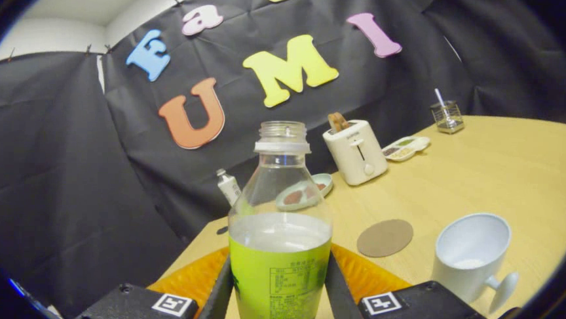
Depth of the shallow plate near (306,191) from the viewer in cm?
10.3 centimeters.
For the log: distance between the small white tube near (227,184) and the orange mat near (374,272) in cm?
57.2 centimeters.
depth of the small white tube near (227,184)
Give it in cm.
61.8 centimeters.
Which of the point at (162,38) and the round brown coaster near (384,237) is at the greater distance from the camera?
The point at (162,38).
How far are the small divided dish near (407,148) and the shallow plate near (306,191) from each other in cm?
63.8 centimeters.
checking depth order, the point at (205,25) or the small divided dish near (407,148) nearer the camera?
The small divided dish near (407,148).
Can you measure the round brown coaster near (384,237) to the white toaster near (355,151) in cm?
28.8 centimeters.
